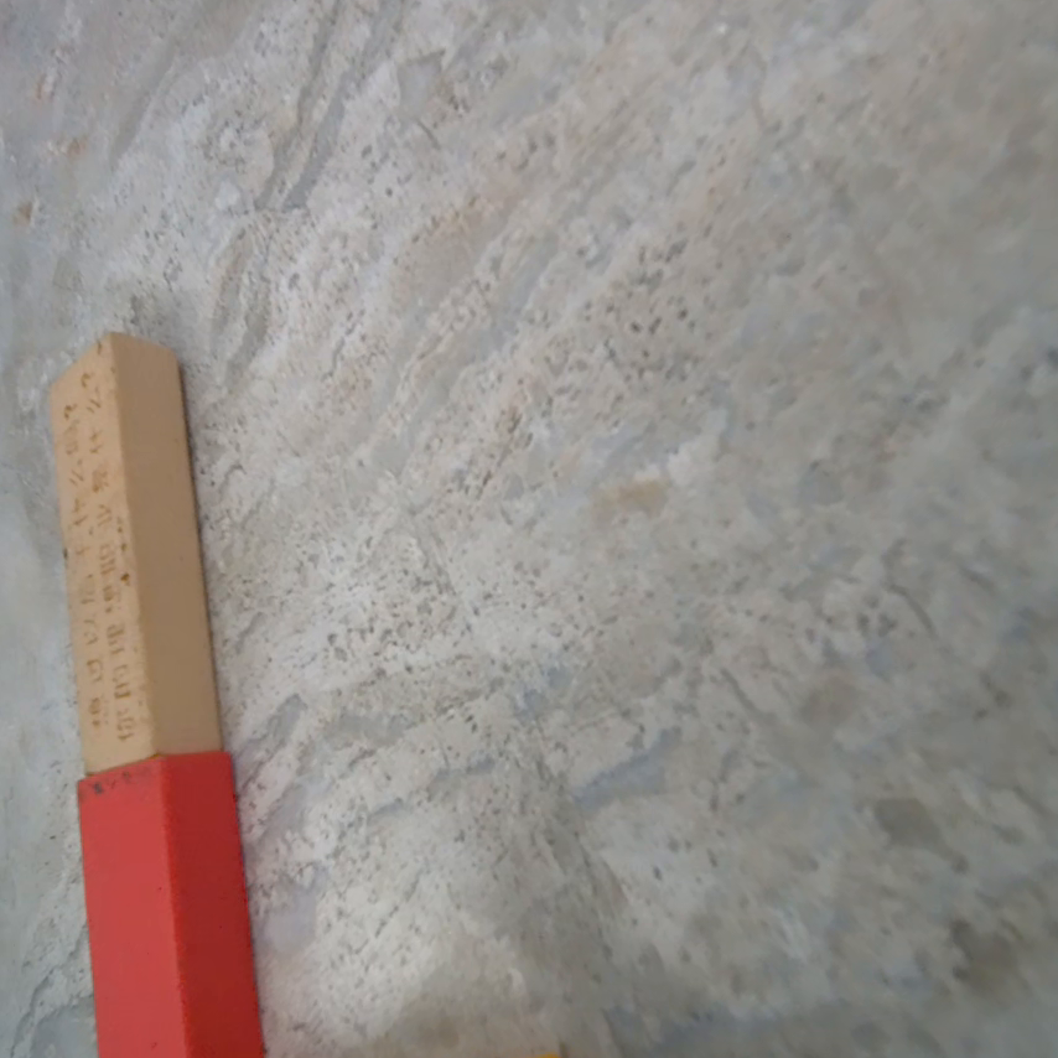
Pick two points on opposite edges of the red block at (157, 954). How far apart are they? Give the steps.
True size: about 3.0 cm
Edges: (91, 962), (250, 945)
Size in pixels = sqrt((250 - 91)^2 + (962 - 945)^2) = 160 px
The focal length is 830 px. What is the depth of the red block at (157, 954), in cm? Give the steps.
Depth = focal length * true size / size in pixels = 830 * 3.0 / 160 = 15.6 cm
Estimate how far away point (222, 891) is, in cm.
14.7
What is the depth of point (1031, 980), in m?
0.08
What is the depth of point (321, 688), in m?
0.14
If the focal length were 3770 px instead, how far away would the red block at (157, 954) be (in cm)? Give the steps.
Depth = focal length * true size / size in pixels = 3770 * 3.0 / 160 = 70.7 cm
